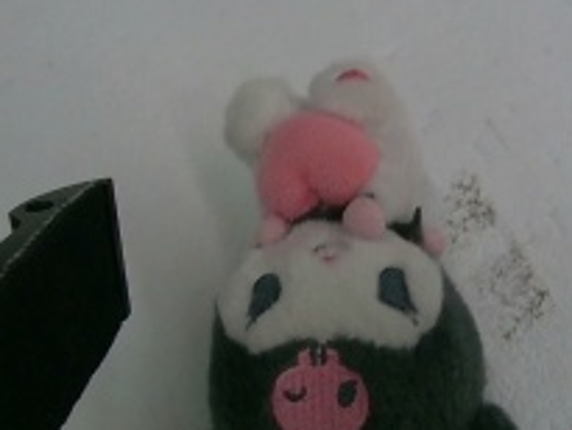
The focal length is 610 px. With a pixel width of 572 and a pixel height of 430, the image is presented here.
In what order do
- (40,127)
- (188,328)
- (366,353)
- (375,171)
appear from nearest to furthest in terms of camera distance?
(366,353), (375,171), (188,328), (40,127)

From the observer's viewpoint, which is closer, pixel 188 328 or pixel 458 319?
pixel 458 319

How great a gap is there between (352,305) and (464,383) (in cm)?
2.8

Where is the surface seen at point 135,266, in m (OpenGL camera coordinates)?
(-0.044, -0.015, -0.185)

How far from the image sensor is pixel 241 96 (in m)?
0.154

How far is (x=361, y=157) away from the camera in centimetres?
13.8

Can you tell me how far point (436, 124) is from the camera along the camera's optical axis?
20.4cm

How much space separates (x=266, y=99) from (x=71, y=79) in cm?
9.6

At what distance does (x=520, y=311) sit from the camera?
0.176 m

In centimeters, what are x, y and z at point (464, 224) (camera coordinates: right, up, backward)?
(5.7, -0.3, -18.8)

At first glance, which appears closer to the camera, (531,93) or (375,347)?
(375,347)

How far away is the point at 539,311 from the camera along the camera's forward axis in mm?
176

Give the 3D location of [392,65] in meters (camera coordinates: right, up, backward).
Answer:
(0.039, 0.054, -0.215)

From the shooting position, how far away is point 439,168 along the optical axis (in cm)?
19.7

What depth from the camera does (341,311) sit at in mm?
122

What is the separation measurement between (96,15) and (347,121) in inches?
5.15

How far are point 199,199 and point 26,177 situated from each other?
0.055 metres

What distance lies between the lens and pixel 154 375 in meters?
0.173

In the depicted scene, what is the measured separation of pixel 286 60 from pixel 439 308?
123mm

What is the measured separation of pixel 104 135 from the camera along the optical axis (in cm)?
20.5

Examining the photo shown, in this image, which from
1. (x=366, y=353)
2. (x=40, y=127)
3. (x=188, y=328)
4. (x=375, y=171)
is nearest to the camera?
(x=366, y=353)

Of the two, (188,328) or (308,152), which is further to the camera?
(188,328)

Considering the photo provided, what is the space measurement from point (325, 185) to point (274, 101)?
0.027 metres
